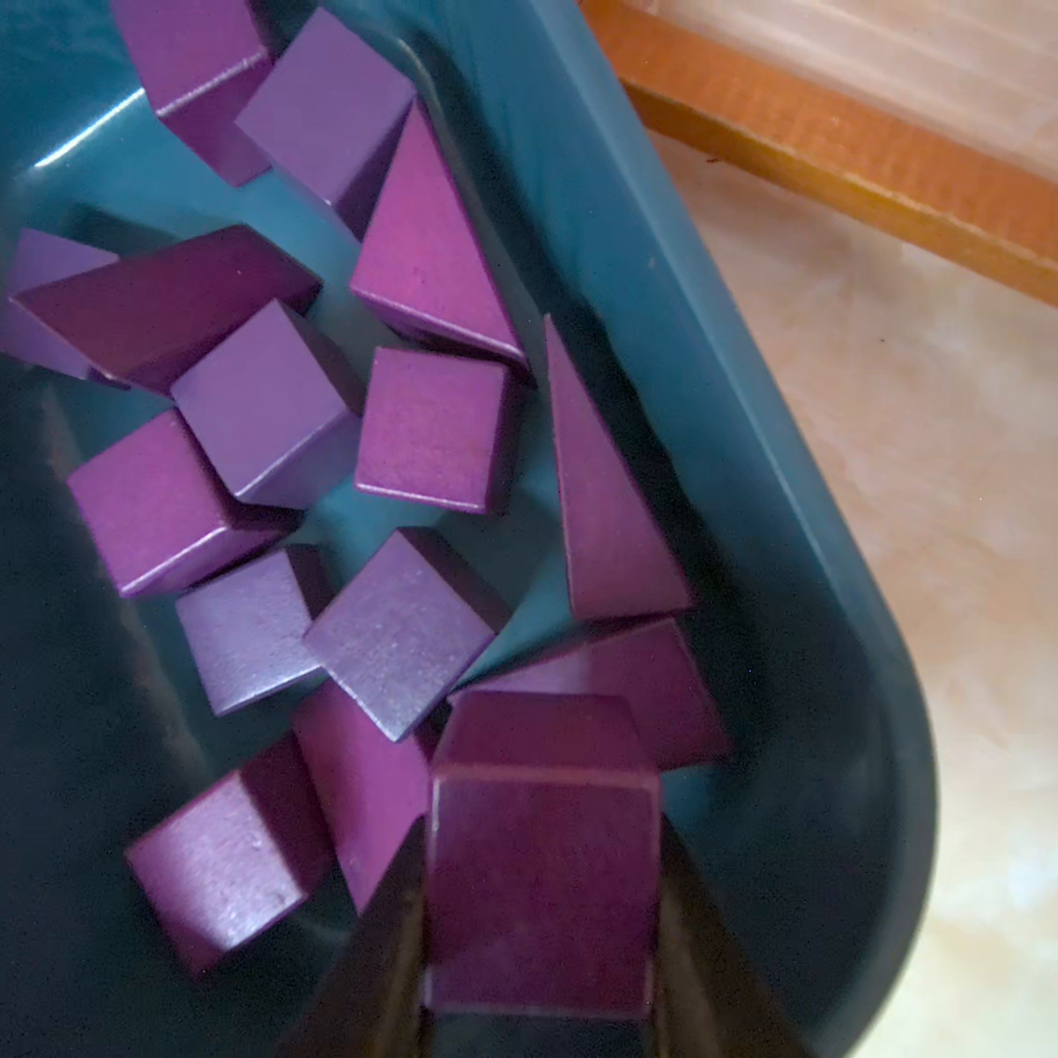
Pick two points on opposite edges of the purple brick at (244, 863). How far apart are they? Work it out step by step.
Physical span: about 3.0 cm
Edge pixels: (198, 796), (282, 917)
Span in pixels = sqrt((282 - 198)^2 + (917 - 796)^2) = 147 px
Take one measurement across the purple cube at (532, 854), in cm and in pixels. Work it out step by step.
Physical span: about 2.9 cm
Edge pixels: (427, 851), (659, 859)
Span in pixels = sqrt((659 - 427)^2 + (859 - 851)^2) = 232 px
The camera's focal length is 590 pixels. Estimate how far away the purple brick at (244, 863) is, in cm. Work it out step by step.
Distance = focal length * physical span / span in pixels = 590 * 3.0 / 147 = 12.0 cm
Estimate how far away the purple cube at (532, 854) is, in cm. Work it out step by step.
Distance = focal length * physical span / span in pixels = 590 * 2.9 / 232 = 7.4 cm
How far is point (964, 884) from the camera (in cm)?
14.1
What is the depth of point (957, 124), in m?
0.146
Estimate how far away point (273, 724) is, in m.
0.154
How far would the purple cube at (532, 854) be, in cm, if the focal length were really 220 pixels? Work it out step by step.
Distance = focal length * physical span / span in pixels = 220 * 2.9 / 232 = 2.8 cm
